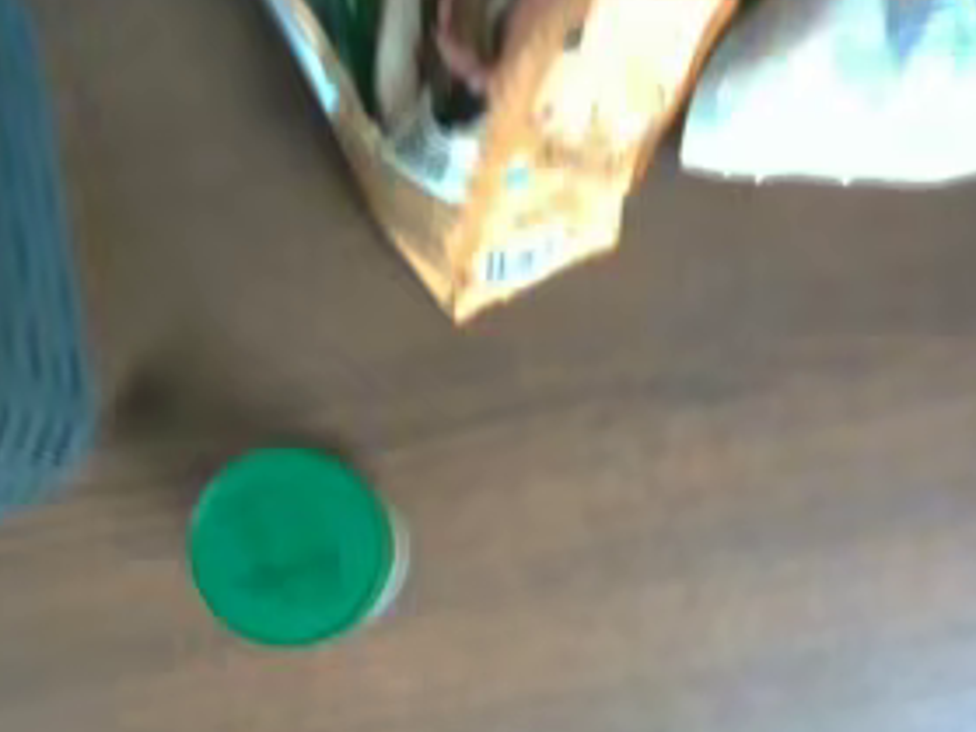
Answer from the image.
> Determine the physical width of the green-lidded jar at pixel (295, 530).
I'd say 2.8 in.
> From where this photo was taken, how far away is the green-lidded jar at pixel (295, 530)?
Its depth is about 14.6 in.
